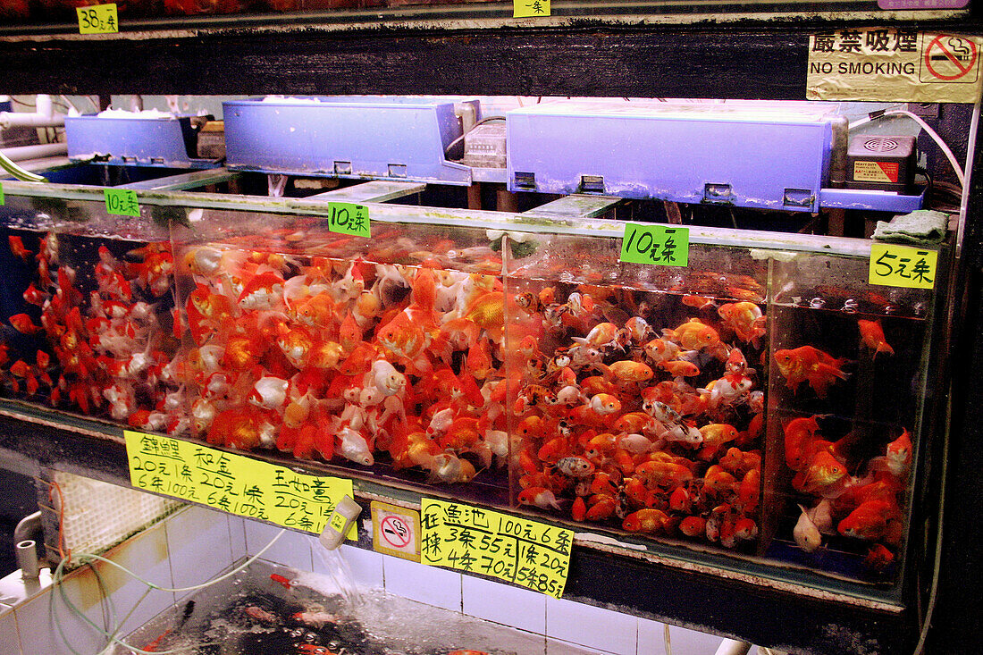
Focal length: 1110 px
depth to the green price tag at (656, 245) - 1.19 metres
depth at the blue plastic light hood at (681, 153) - 1.30 metres
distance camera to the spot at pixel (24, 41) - 1.51 metres
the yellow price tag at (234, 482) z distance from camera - 1.49 metres
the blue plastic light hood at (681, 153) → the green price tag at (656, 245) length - 0.17 metres
